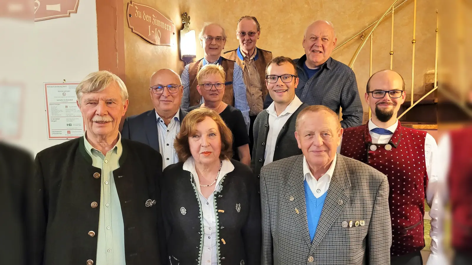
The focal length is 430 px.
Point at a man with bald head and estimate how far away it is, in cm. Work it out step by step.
Location: (397, 163)
Opposite edges: (375, 72), (419, 263)
Size in pixels = sqrt((419 - 375)^2 + (263 - 72)^2) = 196 px
Real size ≈ 73.1 cm
Distance = focal length * real size / size in pixels = 430 * 73.1 / 196 = 160.4 cm
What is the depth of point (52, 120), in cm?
190.8
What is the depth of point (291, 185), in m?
1.555
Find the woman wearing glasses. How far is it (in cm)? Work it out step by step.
Location: (224, 110)
Opposite edges: (203, 67), (250, 163)
Size in pixels = sqrt((250 - 203)^2 + (163 - 67)^2) = 107 px
Real size ≈ 51.0 cm
Distance = focal length * real size / size in pixels = 430 * 51.0 / 107 = 205.0 cm
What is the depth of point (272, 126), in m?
1.857
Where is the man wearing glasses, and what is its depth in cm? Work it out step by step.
Location: (251, 65)
Opposite edges: (247, 15), (251, 148)
Size in pixels = sqrt((251 - 247)^2 + (148 - 15)^2) = 133 px
Real size ≈ 80.6 cm
Distance = focal length * real size / size in pixels = 430 * 80.6 / 133 = 260.6 cm
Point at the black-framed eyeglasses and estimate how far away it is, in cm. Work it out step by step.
Location: (383, 92)
Opposite edges: (367, 92), (402, 93)
Size in pixels = sqrt((402 - 367)^2 + (93 - 92)^2) = 35 px
Real size ≈ 13.6 cm
Distance = focal length * real size / size in pixels = 430 * 13.6 / 35 = 167.1 cm
